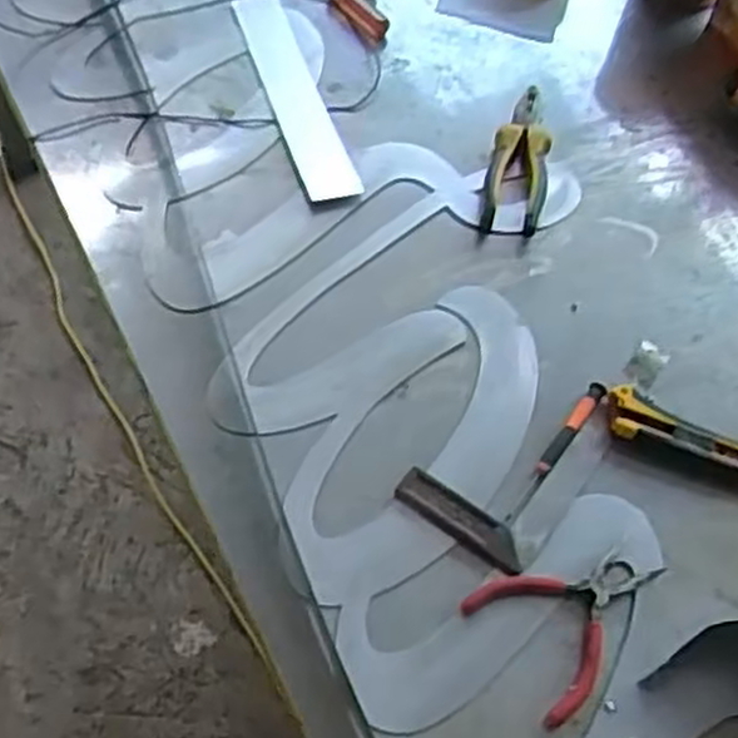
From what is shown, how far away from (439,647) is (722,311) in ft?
1.365

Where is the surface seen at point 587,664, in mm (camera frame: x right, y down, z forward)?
(155, 210, 683)

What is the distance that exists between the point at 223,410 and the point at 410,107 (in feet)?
1.369

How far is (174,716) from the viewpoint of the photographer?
1.366 metres

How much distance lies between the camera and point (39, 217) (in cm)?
185.1

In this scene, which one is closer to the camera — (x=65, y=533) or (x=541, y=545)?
(x=541, y=545)

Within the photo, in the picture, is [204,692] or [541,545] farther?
[204,692]

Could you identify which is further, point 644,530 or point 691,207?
point 691,207

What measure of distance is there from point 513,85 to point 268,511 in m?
0.571

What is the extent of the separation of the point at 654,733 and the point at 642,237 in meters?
0.464

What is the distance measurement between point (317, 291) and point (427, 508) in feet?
0.761

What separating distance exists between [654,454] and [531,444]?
0.099 meters

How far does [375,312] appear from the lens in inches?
33.49

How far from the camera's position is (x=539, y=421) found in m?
0.797

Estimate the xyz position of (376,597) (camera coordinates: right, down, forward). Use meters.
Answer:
(0.005, 0.167, 0.698)

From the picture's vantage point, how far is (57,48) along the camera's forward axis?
98.7 cm

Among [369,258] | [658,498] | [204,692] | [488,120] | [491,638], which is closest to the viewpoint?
[491,638]

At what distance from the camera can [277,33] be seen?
1048mm

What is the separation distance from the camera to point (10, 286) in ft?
5.813

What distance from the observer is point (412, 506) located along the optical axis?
0.737 meters

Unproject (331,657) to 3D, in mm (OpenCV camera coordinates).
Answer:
(-26, 201, 662)

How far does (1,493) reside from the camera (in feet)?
5.039

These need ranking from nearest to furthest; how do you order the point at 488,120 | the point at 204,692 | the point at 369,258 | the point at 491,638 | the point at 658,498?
the point at 491,638 < the point at 658,498 < the point at 369,258 < the point at 488,120 < the point at 204,692
